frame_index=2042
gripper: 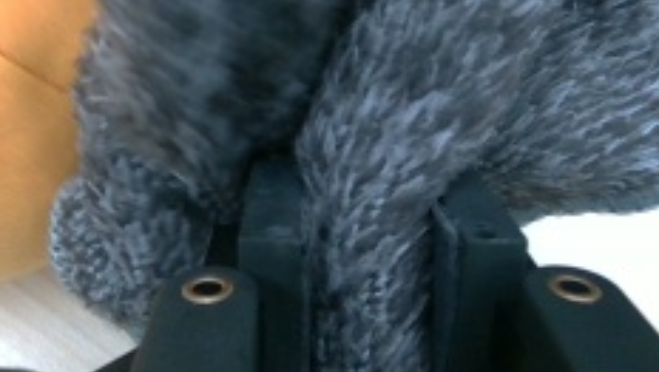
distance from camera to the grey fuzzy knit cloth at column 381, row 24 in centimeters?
7.8
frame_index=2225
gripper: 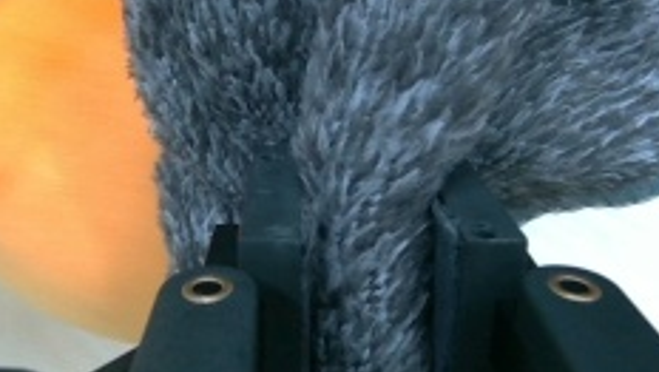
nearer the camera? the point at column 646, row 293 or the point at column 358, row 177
point at column 358, row 177
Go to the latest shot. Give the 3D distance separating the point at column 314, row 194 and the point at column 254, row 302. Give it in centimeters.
2.0
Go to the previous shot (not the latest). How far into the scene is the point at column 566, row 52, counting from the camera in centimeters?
9.5
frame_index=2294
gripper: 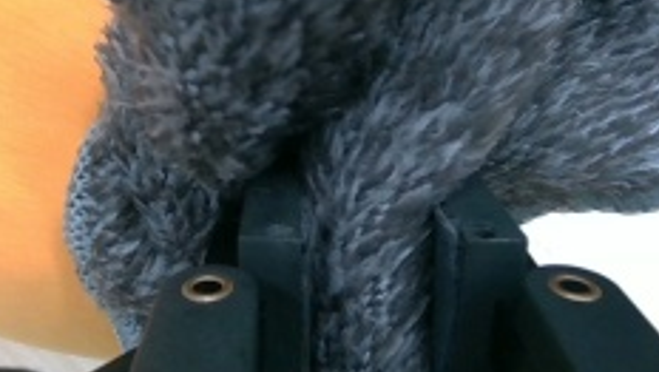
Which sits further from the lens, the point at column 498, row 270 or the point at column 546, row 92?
point at column 546, row 92
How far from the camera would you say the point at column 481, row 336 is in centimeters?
7.9
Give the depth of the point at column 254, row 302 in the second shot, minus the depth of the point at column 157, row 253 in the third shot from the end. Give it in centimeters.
-2.5
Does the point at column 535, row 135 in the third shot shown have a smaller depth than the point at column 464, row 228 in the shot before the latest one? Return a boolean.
false
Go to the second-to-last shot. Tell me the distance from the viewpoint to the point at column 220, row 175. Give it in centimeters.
9.3
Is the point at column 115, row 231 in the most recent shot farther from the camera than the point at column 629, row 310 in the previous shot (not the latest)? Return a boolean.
true
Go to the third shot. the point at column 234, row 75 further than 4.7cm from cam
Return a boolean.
true
